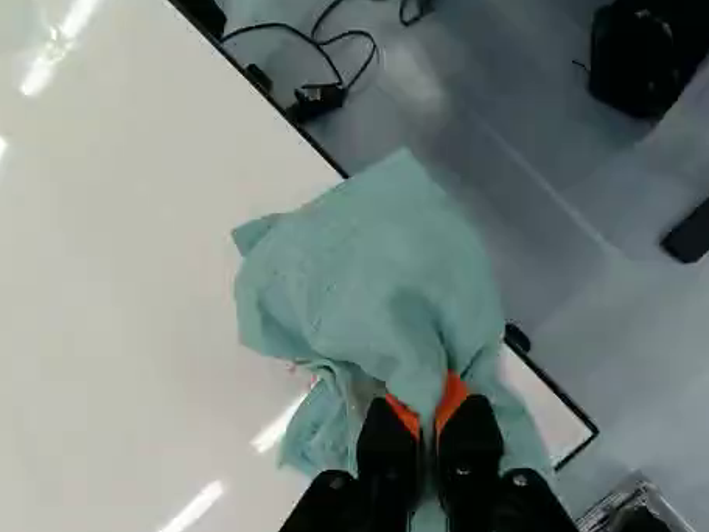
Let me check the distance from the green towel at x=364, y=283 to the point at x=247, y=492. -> 18.2 centimetres
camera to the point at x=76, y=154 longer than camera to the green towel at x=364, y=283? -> yes
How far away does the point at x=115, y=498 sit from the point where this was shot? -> 29.9 centimetres
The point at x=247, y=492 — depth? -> 25.0 centimetres
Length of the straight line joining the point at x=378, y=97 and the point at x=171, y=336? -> 102.8 centimetres
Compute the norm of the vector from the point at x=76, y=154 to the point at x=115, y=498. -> 27.8 centimetres
